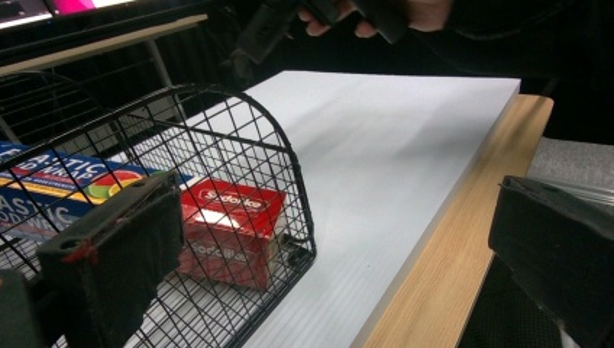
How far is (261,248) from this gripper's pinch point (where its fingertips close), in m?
0.123

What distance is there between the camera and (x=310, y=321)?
21.0 centimetres

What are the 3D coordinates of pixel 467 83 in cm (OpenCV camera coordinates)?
(26.9, -15.0, 51.9)

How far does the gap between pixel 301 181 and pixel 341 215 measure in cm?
9.4

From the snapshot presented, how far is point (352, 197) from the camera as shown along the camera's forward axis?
1.030ft

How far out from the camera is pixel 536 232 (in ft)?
0.234

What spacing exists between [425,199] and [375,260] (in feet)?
0.287

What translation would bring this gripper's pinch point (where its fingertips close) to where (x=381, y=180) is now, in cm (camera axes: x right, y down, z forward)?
(6.9, 0.1, 21.8)

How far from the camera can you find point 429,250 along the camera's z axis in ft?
0.856

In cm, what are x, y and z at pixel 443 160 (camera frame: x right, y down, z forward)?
(15.1, -1.4, 34.2)

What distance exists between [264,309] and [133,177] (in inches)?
5.48

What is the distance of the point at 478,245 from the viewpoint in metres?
0.255

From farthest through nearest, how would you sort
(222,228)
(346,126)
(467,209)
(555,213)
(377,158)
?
1. (346,126)
2. (377,158)
3. (467,209)
4. (222,228)
5. (555,213)

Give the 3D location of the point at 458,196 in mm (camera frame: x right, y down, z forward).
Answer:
(152, 23, 310)

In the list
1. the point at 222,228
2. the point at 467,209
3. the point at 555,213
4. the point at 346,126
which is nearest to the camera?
the point at 555,213

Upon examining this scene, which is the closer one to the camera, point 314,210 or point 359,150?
point 314,210

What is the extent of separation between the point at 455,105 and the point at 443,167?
6.69 inches

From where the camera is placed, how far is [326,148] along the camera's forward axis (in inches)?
16.23

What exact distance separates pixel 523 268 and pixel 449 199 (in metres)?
0.237

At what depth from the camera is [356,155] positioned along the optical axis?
382mm

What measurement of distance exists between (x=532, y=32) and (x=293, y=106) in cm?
37.1

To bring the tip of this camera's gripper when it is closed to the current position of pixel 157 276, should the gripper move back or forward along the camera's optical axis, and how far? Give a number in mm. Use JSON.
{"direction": "back", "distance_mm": 38}

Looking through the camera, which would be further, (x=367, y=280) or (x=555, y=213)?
(x=367, y=280)

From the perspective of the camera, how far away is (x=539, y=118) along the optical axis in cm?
41.4

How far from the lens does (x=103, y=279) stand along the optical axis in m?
0.056

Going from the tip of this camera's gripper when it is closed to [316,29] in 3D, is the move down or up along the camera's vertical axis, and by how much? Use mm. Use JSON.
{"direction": "up", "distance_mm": 153}
